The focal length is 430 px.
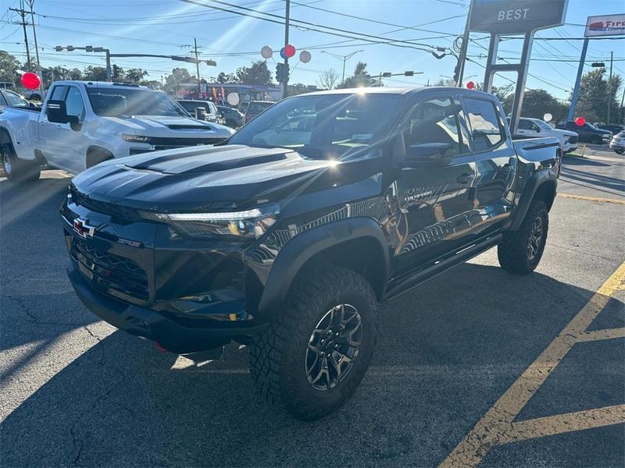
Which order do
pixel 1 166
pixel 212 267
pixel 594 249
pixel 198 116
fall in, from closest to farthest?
1. pixel 212 267
2. pixel 594 249
3. pixel 198 116
4. pixel 1 166

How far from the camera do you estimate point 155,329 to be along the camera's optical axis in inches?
81.4

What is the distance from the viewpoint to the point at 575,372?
3.03 meters

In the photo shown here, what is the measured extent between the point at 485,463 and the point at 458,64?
86.8 feet

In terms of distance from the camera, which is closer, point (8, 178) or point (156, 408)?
point (156, 408)

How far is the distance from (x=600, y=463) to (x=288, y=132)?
286 centimetres

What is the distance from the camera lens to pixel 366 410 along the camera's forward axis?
2.58 m

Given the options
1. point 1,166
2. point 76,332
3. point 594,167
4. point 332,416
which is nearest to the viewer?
point 332,416

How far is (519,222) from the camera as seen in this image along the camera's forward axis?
4414mm

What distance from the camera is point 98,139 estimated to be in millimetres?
6570

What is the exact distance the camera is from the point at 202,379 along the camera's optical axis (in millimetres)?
2814

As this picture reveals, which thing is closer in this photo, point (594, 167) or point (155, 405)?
point (155, 405)

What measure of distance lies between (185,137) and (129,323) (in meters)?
4.79

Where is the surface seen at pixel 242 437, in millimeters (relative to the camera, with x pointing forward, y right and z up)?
(2314, -372, -1088)

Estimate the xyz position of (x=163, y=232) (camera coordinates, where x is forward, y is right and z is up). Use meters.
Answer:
(2.04, -0.70, 0.01)

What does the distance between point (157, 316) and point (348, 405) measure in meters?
1.27

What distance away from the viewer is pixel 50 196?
7891 millimetres

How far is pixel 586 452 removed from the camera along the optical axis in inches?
90.8

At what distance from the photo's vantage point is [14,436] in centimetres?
226

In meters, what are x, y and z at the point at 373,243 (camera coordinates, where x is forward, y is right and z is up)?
(2.60, 0.36, -0.06)

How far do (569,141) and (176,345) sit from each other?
24455 millimetres

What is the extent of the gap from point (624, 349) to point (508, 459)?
1.84 meters
